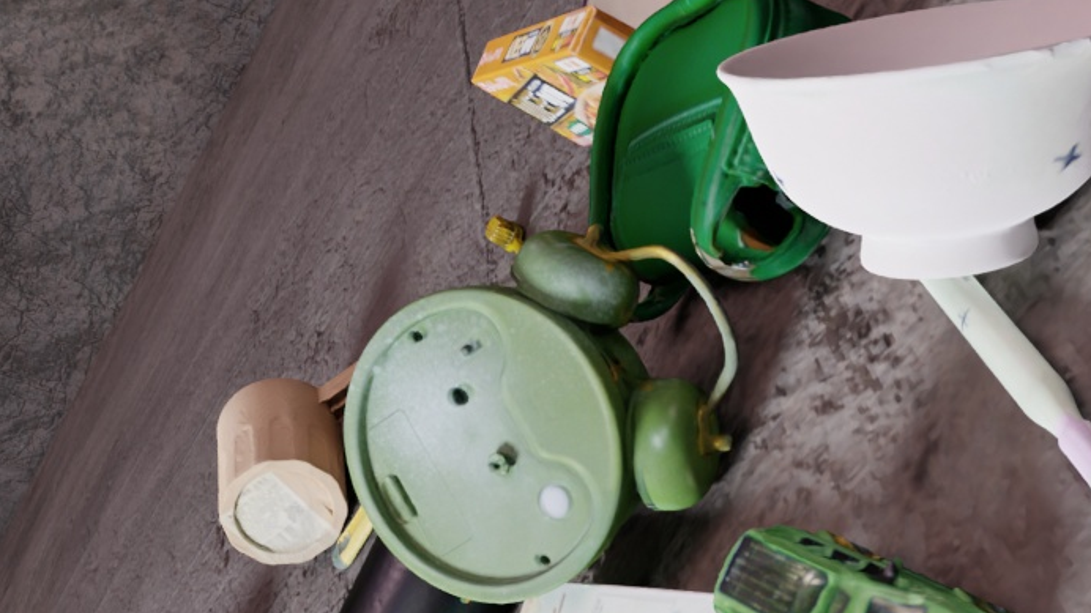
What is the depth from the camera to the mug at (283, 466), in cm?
93.4
